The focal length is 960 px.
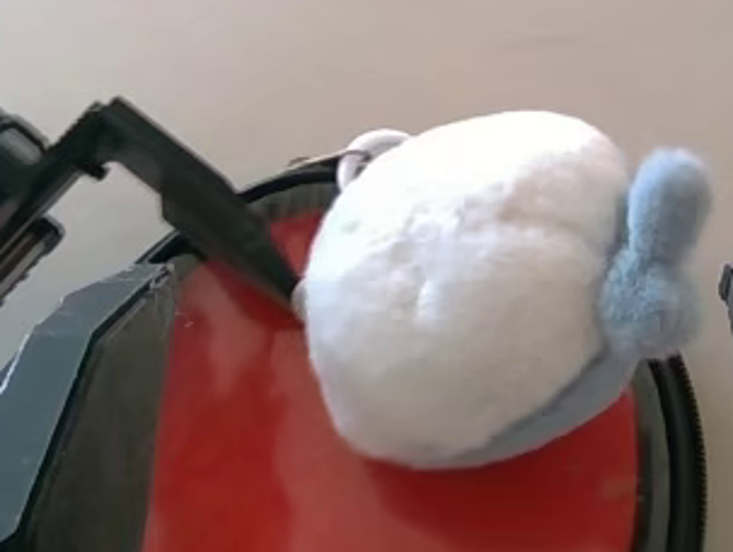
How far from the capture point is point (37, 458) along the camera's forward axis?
83 mm

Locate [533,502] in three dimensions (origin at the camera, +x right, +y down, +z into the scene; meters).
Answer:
(0.039, 0.053, 0.226)

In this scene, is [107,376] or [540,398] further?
[540,398]

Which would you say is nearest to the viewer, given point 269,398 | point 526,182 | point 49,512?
point 49,512

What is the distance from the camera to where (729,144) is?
28.2cm

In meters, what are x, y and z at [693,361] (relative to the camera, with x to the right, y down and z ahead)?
(0.085, 0.022, 0.248)

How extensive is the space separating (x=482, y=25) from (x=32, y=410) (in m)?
0.27

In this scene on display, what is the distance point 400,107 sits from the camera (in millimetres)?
314

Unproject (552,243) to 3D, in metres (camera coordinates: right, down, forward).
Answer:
(0.034, -0.006, 0.174)

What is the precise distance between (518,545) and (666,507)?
1.38 inches

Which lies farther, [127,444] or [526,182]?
[526,182]

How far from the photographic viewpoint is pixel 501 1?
33.0 cm

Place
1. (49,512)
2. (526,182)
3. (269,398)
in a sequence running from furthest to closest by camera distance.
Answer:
1. (269,398)
2. (526,182)
3. (49,512)

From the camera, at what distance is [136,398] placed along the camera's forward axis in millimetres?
107

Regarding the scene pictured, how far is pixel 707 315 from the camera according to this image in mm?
254

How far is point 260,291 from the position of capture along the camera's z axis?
0.27m

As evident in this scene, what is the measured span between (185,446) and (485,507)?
8.0 centimetres

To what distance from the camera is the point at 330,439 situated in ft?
0.81

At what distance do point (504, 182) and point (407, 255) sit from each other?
0.02 metres

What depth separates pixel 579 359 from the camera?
0.584ft

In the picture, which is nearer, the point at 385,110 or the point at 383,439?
the point at 383,439

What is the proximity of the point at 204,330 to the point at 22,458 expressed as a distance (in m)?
0.19

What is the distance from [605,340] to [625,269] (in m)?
0.01
